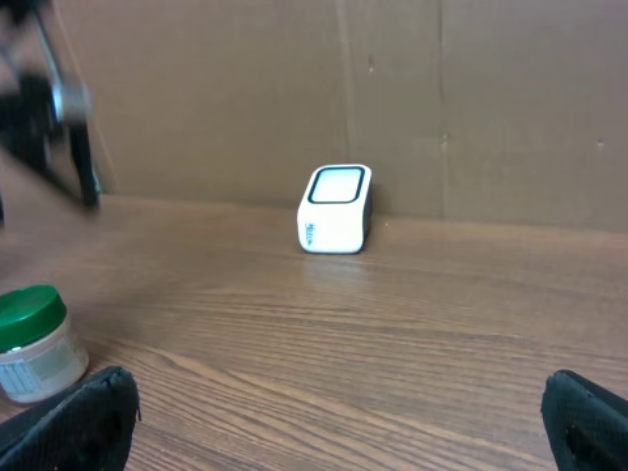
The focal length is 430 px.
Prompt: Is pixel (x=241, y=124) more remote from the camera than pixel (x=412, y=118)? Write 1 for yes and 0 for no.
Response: 1

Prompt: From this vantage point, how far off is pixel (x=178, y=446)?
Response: 320 millimetres

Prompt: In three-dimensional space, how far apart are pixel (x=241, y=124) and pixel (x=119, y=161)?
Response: 377 millimetres

